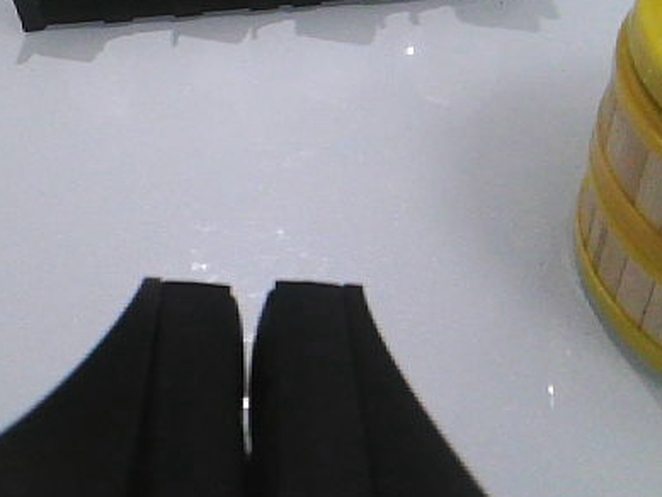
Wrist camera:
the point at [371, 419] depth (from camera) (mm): 93
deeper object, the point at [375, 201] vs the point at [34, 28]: point at [34, 28]
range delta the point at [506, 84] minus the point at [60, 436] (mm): 491
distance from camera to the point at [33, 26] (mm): 635
